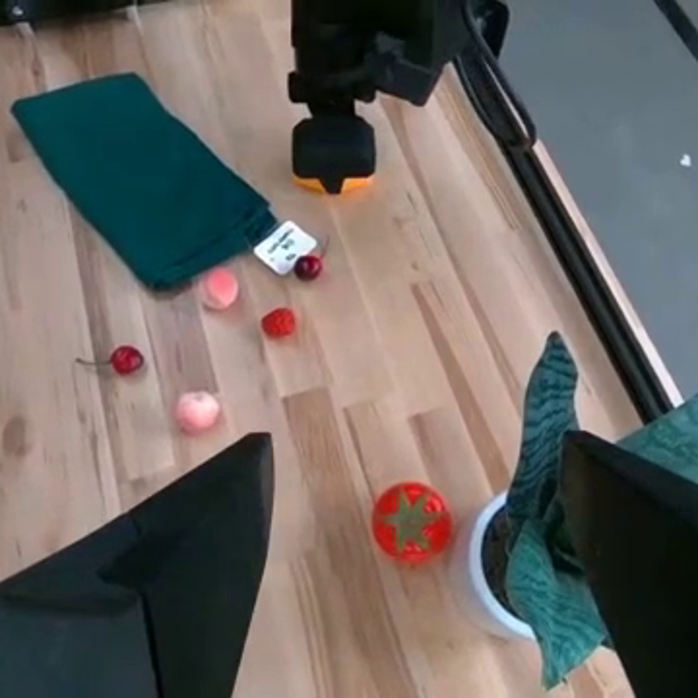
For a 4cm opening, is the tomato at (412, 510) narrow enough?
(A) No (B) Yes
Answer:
(A) No
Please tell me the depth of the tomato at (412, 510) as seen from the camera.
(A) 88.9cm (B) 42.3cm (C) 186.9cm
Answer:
(B) 42.3cm
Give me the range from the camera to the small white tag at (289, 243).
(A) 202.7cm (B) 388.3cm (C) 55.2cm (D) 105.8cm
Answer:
(C) 55.2cm
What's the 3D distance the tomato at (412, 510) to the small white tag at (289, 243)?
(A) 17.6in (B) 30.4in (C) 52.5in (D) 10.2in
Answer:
(D) 10.2in
